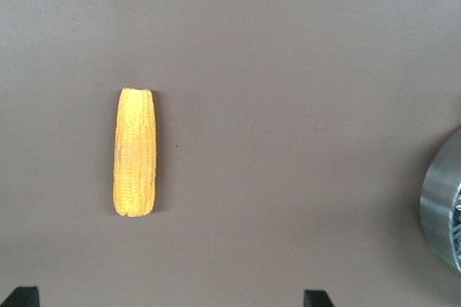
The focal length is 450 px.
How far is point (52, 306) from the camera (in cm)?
60.4
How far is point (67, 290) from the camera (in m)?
0.600
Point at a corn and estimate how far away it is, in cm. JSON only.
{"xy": [134, 173], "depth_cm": 52.1}
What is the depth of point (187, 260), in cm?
59.0
